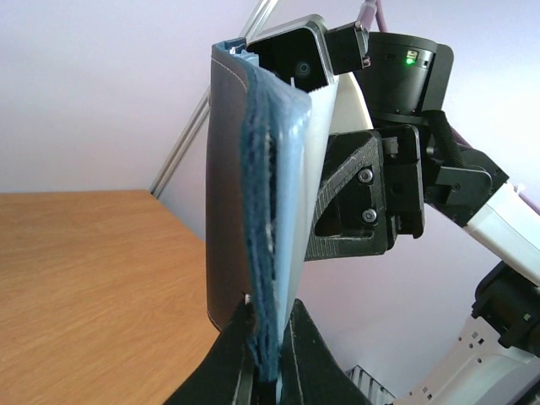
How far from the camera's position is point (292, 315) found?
0.261ft

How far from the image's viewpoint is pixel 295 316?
0.259ft

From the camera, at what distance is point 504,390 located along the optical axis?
698mm

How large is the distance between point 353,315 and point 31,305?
0.656 m

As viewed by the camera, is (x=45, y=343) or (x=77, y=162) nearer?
(x=45, y=343)

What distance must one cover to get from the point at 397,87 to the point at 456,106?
22.25 inches

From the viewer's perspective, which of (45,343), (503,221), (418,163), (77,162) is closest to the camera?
(418,163)

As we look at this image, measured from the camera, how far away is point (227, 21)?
78.5cm

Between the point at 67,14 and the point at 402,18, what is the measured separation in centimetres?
64.8

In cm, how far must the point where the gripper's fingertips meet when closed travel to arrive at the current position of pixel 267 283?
2.5

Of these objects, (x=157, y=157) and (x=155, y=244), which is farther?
(x=157, y=157)

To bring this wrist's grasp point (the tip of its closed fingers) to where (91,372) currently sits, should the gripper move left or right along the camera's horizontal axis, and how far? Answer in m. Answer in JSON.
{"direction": "left", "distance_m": 0.229}

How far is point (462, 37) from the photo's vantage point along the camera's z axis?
68.1cm

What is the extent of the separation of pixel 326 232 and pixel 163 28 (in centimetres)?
64.7

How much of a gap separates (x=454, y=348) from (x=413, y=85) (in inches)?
15.01

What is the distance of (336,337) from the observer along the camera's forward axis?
0.824 meters

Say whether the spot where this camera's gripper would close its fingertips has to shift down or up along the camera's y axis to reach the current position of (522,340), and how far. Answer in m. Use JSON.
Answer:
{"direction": "down", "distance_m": 0.129}

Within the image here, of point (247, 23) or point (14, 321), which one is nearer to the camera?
point (14, 321)

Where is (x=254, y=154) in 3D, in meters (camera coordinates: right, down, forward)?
(-0.003, -0.010, 0.077)

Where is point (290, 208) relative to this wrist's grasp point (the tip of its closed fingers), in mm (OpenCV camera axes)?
(5, -32, -15)

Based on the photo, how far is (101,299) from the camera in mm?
533

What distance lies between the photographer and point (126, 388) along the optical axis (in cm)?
43.4

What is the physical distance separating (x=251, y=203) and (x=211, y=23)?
2.601ft

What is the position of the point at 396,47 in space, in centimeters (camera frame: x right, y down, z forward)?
(9.1, -10.8, 23.2)

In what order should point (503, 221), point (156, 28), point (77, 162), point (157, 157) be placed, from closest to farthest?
point (503, 221) < point (156, 28) < point (77, 162) < point (157, 157)

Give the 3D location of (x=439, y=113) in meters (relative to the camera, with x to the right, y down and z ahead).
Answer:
(0.131, -0.066, 0.249)

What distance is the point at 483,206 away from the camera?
0.899 ft
